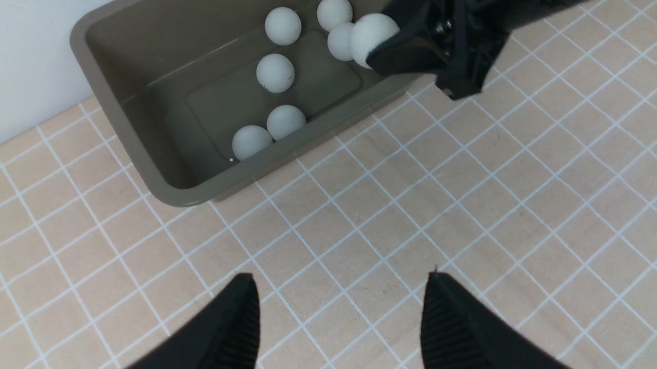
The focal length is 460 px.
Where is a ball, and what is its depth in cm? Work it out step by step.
Position in the image: (274, 70)
Edge pixels: (261, 59), (289, 87)
Size in pixels = √((289 − 261)² + (87 − 59)²) = 40 px
Real size ≈ 3.9 cm
Depth = focal length × real size ÷ size in pixels = 460 × 3.9 ÷ 40 = 44.9 cm
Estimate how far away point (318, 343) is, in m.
0.405
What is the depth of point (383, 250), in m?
0.437
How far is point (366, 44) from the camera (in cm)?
35.9
